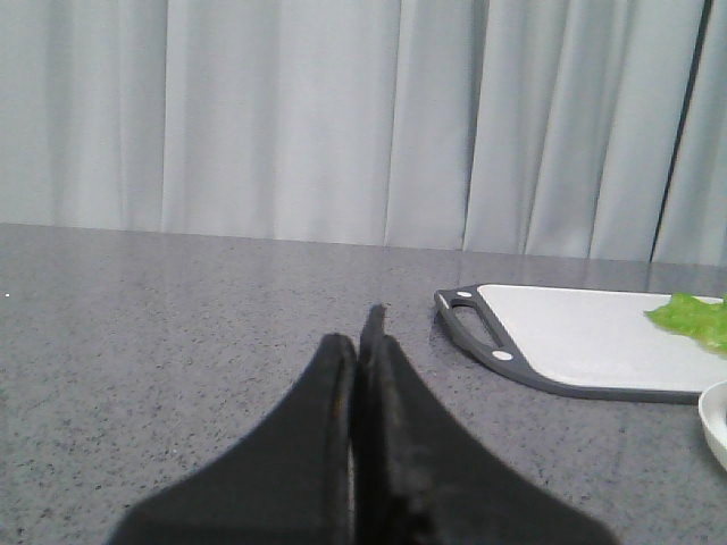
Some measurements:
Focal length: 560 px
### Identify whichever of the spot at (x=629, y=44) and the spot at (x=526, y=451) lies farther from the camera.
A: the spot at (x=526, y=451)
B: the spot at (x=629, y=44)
B: the spot at (x=629, y=44)

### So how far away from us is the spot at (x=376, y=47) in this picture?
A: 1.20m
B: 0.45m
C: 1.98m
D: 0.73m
D: 0.73m

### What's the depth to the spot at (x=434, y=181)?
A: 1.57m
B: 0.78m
B: 0.78m

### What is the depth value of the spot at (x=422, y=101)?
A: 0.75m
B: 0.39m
A: 0.75m

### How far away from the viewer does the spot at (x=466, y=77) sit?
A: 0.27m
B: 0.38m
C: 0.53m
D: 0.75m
D: 0.75m

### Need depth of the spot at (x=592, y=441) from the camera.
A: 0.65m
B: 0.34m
B: 0.34m

